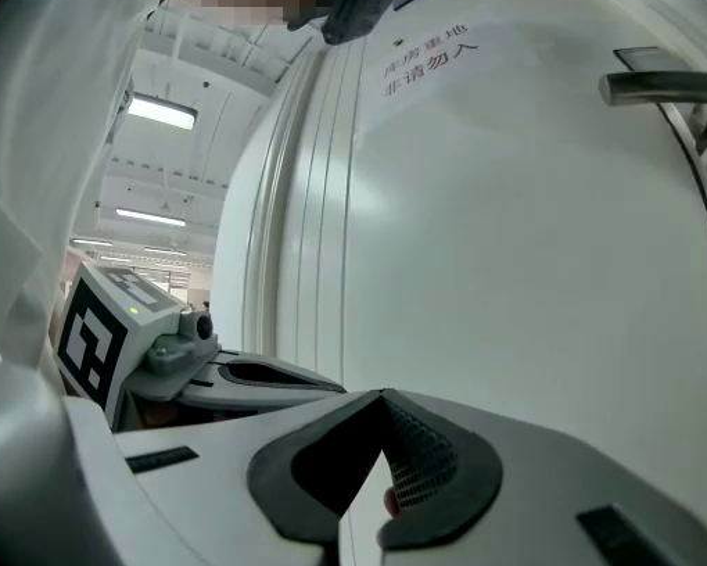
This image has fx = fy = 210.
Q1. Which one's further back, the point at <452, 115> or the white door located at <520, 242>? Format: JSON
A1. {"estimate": "point at <452, 115>"}

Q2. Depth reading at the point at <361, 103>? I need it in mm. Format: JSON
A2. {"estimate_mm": 349}

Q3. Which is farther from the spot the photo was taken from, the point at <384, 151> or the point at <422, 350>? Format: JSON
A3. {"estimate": "point at <384, 151>"}

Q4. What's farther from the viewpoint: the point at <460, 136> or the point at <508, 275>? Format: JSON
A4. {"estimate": "point at <460, 136>"}

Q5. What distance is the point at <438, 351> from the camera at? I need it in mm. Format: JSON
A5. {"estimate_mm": 190}

